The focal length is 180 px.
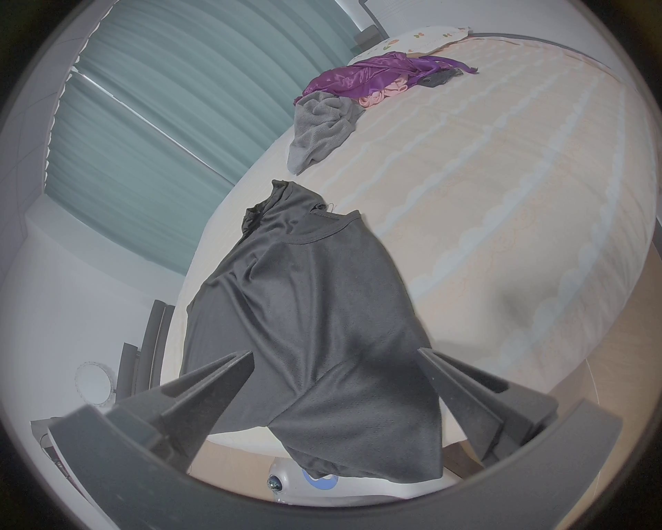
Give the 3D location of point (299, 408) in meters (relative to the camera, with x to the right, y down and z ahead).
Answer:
(-0.028, 0.129, 0.134)

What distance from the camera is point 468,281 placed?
0.109 metres

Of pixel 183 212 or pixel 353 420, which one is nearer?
pixel 353 420

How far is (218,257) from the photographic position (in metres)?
0.522

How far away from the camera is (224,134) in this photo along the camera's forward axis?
111.9 cm

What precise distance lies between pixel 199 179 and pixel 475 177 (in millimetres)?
1928

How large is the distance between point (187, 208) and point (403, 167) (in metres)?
2.081

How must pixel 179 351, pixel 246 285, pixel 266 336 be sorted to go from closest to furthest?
pixel 266 336
pixel 246 285
pixel 179 351

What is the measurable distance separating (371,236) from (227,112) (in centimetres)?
165.0

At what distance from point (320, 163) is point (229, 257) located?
30.7 cm

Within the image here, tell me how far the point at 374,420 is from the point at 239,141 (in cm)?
175.9

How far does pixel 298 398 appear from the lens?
14.2cm

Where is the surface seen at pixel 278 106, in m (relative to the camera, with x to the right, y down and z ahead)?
(-0.407, -1.234, 1.077)

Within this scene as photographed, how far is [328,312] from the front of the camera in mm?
173

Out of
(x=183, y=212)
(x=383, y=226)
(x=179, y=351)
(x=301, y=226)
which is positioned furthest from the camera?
(x=183, y=212)

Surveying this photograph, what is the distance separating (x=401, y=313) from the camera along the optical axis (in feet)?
0.420

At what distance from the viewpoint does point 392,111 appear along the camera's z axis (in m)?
0.281

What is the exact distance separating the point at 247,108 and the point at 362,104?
1.266 meters

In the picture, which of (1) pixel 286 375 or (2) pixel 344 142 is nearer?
(1) pixel 286 375

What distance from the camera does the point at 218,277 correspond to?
396 mm

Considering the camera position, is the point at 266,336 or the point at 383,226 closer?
the point at 383,226

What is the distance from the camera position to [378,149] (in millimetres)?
243

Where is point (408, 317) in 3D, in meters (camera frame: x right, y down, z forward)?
(0.057, 0.039, 0.122)
